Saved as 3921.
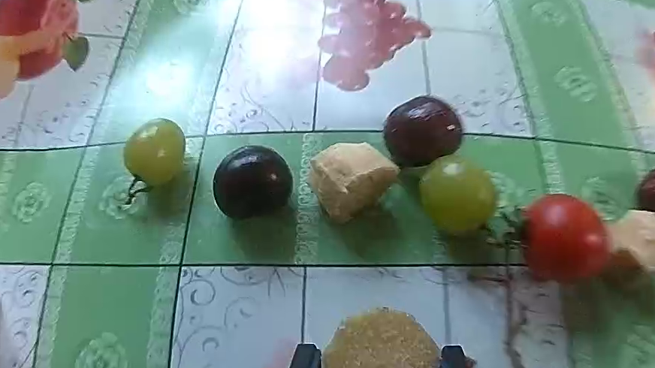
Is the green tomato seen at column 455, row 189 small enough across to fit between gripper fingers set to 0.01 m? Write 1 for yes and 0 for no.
0
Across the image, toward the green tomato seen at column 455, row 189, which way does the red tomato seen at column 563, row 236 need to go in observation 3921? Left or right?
Left
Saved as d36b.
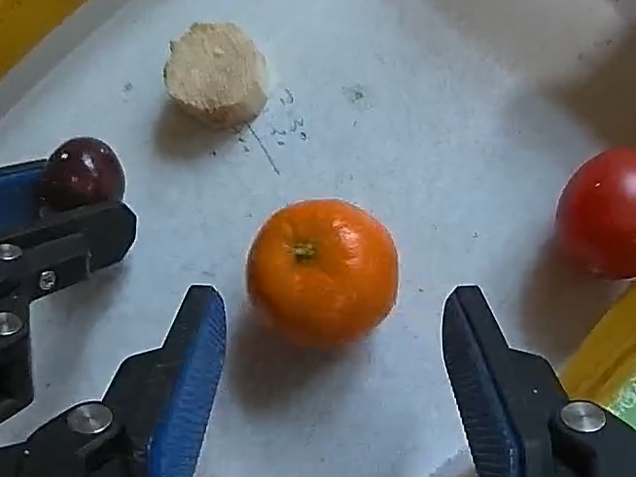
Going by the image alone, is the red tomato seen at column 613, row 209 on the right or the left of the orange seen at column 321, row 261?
Right
